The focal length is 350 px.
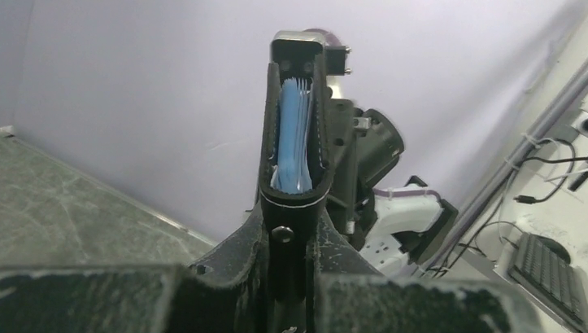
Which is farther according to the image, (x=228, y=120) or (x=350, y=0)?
(x=228, y=120)

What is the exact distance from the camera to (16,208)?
0.665m

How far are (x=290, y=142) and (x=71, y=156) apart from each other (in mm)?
926

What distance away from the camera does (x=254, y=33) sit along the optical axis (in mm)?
701

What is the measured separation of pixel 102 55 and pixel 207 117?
257mm

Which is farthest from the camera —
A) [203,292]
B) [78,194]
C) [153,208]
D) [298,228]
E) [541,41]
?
[153,208]

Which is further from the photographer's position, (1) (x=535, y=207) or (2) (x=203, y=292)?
(1) (x=535, y=207)

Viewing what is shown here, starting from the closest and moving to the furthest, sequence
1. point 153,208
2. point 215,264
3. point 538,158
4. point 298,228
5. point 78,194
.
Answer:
point 215,264 → point 298,228 → point 538,158 → point 78,194 → point 153,208

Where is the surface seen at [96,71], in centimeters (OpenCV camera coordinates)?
(-43.1, -20.8, 78.2)

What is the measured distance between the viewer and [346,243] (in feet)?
0.314

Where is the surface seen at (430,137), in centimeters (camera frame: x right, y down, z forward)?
(29.9, -6.4, 75.1)

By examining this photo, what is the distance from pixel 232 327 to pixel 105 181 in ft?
3.091

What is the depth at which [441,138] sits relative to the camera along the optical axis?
0.750 m

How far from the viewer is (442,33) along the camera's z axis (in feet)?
2.237

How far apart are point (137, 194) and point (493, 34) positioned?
2.853ft

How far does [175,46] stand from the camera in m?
0.734

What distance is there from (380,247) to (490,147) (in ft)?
1.280

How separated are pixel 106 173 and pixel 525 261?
928 millimetres

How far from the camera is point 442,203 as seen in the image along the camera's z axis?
1.759ft

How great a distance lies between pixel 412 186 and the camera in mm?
533

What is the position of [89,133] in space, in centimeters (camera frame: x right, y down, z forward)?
(-47.6, -7.8, 83.8)

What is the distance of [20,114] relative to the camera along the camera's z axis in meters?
0.851

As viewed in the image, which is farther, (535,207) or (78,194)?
(535,207)
